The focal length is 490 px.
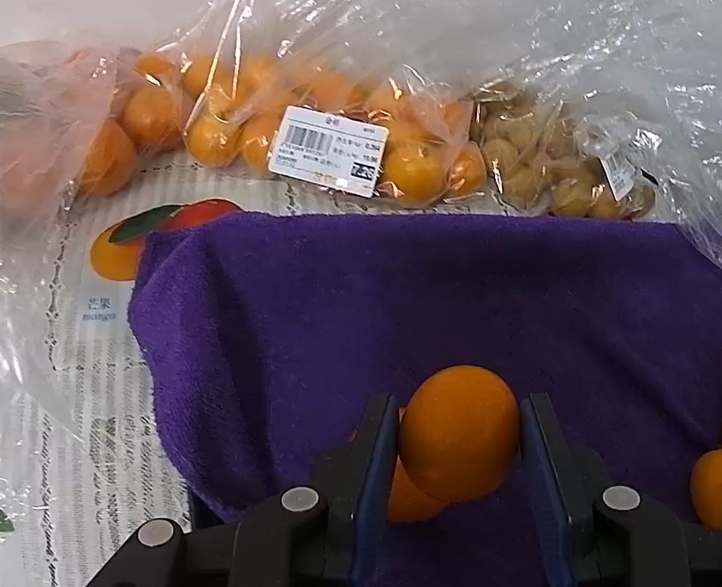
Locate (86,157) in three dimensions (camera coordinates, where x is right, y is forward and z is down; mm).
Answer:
(-137, 203, -63)

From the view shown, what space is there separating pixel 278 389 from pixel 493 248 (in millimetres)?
115

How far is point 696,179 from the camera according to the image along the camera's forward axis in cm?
24.1

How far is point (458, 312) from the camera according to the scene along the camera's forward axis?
221 millimetres

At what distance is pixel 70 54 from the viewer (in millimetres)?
224

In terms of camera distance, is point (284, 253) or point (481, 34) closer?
point (284, 253)

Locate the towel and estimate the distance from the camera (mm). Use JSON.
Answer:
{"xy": [467, 304], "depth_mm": 223}

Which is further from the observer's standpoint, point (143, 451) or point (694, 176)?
point (694, 176)

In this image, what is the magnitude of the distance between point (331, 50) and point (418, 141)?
7.1 cm

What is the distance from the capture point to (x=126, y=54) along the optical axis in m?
0.242

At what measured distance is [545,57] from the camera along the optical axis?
0.252m

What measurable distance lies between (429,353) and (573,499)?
0.459 feet

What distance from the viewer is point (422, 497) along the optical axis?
14.9 cm

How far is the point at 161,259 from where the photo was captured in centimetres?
20.3

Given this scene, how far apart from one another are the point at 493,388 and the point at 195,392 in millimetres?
95

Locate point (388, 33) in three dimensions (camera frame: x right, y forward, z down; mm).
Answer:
(10, 241, -143)

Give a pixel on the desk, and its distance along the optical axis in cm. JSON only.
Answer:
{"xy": [72, 486], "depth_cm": 15.8}

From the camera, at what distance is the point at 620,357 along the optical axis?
216mm

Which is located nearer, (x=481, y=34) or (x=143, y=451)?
(x=143, y=451)
